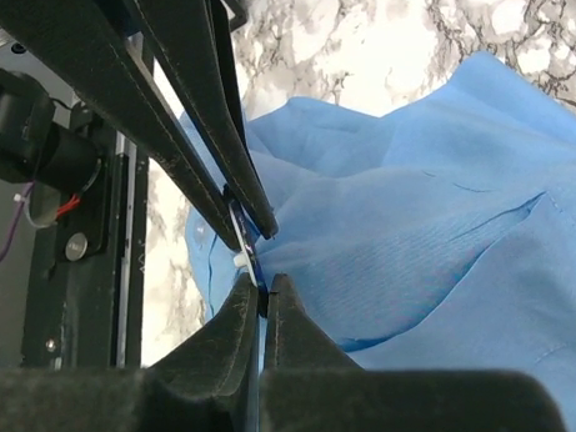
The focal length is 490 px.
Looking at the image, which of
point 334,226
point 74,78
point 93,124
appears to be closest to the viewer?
point 74,78

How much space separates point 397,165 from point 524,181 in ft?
0.271

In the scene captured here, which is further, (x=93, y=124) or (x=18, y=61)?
(x=18, y=61)

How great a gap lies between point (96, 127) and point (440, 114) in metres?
0.389

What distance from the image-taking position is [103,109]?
0.110 metres

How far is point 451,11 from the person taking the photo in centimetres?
39.4

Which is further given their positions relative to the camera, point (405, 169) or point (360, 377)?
point (405, 169)

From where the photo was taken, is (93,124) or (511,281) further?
(93,124)

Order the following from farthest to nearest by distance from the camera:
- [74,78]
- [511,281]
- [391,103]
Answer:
[391,103] → [511,281] → [74,78]

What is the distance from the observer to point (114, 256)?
0.485m

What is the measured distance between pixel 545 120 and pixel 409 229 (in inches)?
4.92

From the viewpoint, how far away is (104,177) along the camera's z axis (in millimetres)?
519

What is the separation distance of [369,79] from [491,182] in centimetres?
15.9

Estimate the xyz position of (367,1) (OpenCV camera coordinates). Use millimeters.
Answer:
(71, -191, 438)

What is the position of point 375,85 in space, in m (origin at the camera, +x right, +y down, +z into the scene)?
(0.072, -0.108, 0.407)

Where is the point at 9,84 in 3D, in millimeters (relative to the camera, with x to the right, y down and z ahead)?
(-242, -115, 424)

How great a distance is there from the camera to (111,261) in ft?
1.589

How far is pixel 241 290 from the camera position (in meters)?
0.128

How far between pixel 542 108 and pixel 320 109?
0.170 meters

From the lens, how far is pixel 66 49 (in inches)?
3.96

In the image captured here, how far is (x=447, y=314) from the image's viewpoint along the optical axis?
0.837 ft

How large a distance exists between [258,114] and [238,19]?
11.7cm

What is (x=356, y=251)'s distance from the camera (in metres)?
0.265
